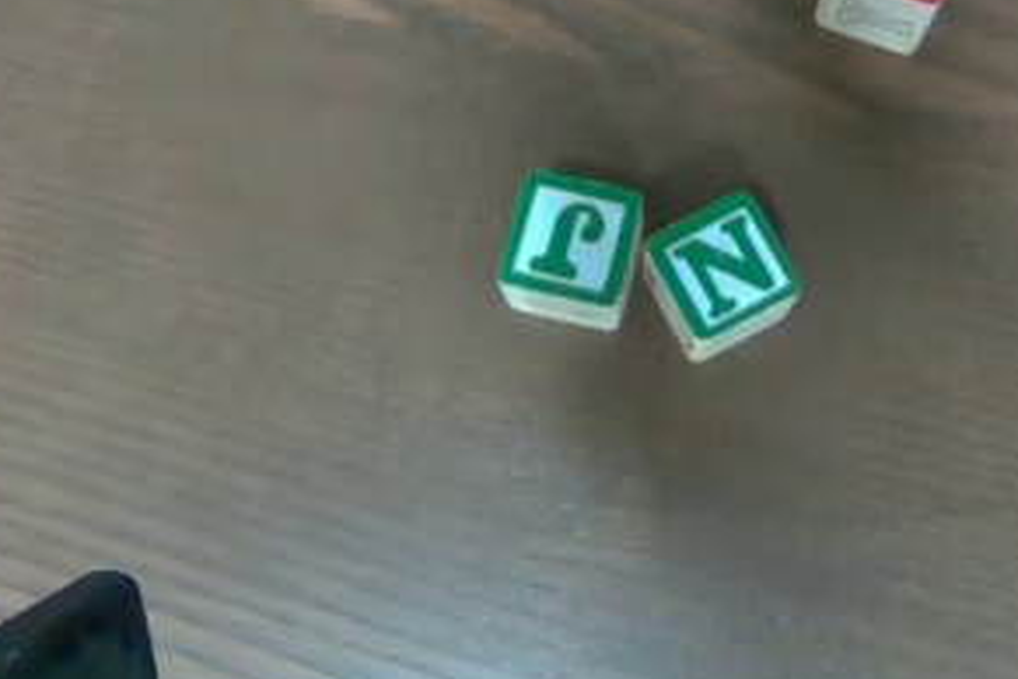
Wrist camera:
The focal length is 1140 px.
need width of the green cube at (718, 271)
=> Roughly 3.2 cm.
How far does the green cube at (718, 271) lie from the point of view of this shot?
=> Roughly 27.3 cm.
